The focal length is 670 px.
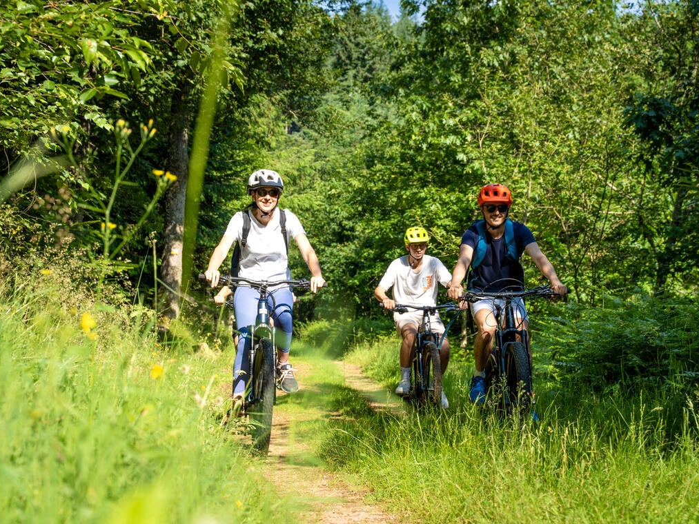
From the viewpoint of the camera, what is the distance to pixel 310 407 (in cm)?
879

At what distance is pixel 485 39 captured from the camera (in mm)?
19784

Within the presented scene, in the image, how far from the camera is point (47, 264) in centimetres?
662

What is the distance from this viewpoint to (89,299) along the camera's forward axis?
20.5 ft

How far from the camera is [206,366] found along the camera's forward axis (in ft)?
19.8

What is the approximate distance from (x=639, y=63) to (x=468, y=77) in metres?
4.84

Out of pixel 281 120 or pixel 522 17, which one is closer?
pixel 522 17

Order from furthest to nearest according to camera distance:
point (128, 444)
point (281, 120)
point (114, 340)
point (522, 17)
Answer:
point (281, 120) → point (522, 17) → point (114, 340) → point (128, 444)

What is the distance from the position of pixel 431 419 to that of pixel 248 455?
2.00 metres

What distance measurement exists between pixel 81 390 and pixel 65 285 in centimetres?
327

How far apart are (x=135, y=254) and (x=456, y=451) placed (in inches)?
495

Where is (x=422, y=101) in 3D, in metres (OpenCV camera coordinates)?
(2.00, -4.41, 18.31)

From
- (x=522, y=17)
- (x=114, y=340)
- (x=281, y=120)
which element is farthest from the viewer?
(x=281, y=120)

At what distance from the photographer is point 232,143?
19.3 metres

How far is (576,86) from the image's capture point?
14013 mm

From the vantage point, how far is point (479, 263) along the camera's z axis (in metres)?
6.42

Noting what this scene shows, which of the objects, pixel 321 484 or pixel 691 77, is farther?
pixel 691 77

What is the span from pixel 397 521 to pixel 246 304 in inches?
100

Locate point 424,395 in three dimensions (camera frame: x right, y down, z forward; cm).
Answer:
(78, 140, 703)

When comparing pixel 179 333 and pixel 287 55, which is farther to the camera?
pixel 287 55

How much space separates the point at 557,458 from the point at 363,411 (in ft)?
12.9

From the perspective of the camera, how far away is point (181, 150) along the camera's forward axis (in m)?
15.7

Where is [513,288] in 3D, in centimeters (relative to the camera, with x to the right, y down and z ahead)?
(155, 25, 632)
